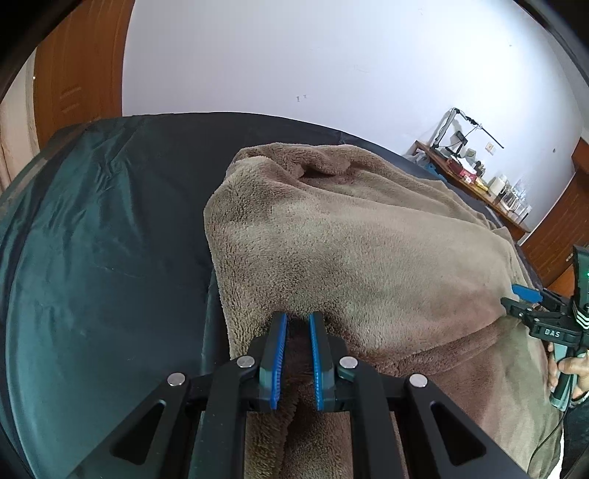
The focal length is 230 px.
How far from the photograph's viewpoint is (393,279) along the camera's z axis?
130 millimetres

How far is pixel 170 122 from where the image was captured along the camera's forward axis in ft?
0.868

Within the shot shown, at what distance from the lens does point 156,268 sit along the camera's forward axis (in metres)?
0.126

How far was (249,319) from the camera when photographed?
0.108 metres

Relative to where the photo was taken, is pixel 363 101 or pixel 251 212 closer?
pixel 251 212

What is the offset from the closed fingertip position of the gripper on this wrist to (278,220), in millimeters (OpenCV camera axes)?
(-12, -57, 6)

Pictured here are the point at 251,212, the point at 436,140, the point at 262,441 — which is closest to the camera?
the point at 262,441

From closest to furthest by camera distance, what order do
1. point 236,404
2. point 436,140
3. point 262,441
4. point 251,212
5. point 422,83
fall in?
point 236,404
point 262,441
point 251,212
point 422,83
point 436,140

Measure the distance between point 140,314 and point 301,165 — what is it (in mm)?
175

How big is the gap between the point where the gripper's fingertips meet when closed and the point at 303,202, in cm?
7.5

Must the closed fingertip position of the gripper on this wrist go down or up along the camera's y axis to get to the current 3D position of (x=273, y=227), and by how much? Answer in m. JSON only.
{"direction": "up", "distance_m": 0.052}

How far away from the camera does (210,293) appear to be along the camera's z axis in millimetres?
128

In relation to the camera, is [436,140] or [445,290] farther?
[436,140]

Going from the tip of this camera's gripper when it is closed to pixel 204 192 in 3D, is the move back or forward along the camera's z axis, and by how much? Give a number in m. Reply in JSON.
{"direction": "forward", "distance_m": 0.052}

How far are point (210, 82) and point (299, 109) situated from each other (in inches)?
25.44

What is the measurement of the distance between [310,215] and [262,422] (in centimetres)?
12.1

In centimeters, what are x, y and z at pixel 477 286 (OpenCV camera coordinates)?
(16.1, 2.6, 15.6)

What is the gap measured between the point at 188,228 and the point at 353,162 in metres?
0.189

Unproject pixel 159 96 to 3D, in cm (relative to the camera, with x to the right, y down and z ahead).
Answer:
(-97.5, -113.2, 105.2)

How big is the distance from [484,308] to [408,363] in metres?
0.097

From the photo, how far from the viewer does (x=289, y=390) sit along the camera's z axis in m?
0.099

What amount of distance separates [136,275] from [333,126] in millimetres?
1626

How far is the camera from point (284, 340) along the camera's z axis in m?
0.094

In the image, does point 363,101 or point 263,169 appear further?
point 363,101

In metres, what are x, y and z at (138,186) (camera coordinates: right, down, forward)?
(-0.150, -0.067, 0.165)

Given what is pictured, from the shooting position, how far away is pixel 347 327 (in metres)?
0.114

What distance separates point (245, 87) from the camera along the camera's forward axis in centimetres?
113.9
